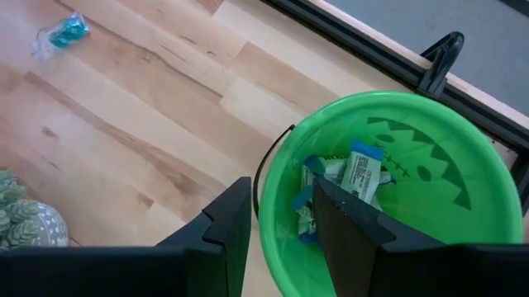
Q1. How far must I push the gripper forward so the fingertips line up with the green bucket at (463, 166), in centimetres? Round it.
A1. 8cm.

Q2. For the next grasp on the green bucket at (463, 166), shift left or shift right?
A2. Right.

